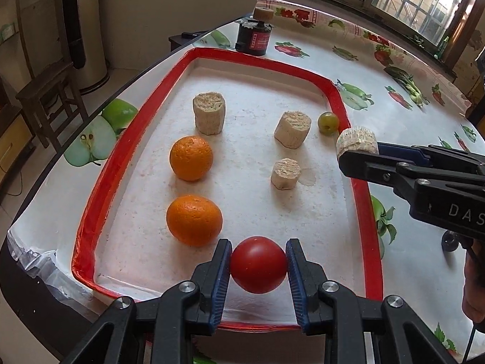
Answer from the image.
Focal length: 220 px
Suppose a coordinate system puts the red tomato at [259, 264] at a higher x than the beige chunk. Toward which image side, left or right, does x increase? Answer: left
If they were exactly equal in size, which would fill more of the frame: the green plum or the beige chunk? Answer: the beige chunk
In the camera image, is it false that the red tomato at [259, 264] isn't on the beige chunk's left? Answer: yes
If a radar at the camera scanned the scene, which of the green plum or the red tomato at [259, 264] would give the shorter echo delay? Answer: the red tomato
